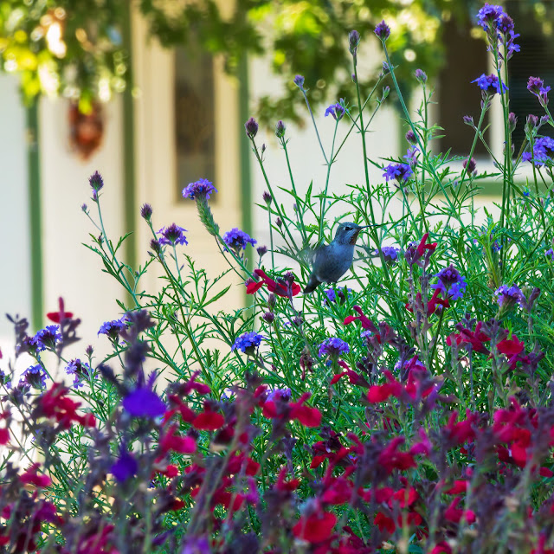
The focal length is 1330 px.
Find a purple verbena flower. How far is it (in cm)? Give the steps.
Pixel: (450, 283)
Endpoints: (441, 269), (460, 298)
Span in pixels = sqrt((460 - 441)^2 + (298 - 269)^2) = 35 px
Physical span: about 3.7 cm
Distance from the camera = focal length * physical span / span in pixels = 1330 * 3.7 / 35 = 140.6 cm
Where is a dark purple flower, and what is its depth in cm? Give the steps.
Pixel: (144, 403)
Endpoints: (123, 399), (164, 407)
Span in pixels = sqrt((164 - 123)^2 + (407 - 399)^2) = 42 px
Physical span: about 3.2 cm
Distance from the camera = focal length * physical span / span in pixels = 1330 * 3.2 / 42 = 101.3 cm
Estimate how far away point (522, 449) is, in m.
1.16
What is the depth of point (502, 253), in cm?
169.1
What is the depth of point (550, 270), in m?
1.70
